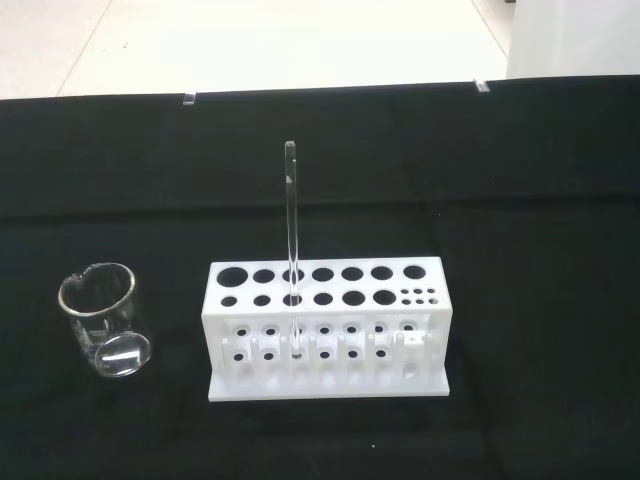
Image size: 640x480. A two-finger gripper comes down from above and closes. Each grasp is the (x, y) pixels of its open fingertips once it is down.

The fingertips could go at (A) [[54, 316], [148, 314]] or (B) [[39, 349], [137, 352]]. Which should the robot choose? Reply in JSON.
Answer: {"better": "A", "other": "slips"}

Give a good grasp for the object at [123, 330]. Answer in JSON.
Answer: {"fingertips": [[55, 325], [150, 291]]}

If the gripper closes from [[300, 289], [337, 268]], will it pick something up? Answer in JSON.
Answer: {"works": false, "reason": "finger_hits_object"}

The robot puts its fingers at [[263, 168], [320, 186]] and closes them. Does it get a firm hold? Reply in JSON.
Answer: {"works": true}

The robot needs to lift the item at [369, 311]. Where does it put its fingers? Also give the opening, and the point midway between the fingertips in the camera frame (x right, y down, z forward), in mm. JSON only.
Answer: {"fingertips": [[264, 167], [325, 176]], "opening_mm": 51, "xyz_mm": [-23, -56, 492]}

